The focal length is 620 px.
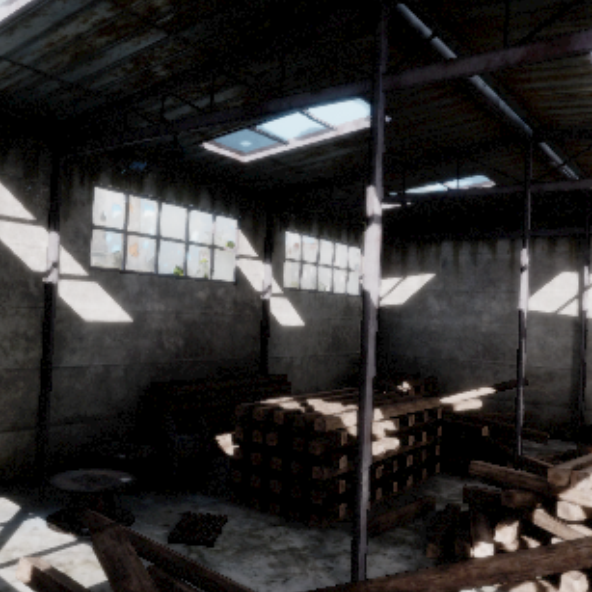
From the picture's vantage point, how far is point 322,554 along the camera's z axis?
10.3m

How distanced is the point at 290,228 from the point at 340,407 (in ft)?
30.8

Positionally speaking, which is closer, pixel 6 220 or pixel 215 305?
pixel 6 220

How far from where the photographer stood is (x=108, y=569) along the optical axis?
4.93m

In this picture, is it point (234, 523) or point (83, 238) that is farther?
point (83, 238)

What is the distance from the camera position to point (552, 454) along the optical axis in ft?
61.4

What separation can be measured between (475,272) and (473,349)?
296 centimetres

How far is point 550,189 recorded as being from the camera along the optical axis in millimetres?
15372

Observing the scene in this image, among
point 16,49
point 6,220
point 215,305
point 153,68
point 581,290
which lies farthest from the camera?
point 581,290

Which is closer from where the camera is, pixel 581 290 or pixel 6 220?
pixel 6 220

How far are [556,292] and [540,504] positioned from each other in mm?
14559

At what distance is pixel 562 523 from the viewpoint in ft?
30.2

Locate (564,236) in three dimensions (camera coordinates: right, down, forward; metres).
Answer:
(9.39, -2.11, 22.65)

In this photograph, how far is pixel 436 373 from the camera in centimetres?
2494

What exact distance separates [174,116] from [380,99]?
591 cm

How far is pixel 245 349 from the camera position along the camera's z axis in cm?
1937

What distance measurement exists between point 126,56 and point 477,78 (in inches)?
264

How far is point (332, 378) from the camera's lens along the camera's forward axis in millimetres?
23808

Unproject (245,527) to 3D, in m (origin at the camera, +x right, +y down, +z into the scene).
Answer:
(-0.96, 4.27, 11.30)

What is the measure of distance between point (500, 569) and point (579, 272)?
62.3ft

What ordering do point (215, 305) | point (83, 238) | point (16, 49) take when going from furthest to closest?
point (215, 305) → point (83, 238) → point (16, 49)

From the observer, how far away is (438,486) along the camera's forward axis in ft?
49.4

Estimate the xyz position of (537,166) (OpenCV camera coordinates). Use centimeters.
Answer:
(706, -382, 1892)
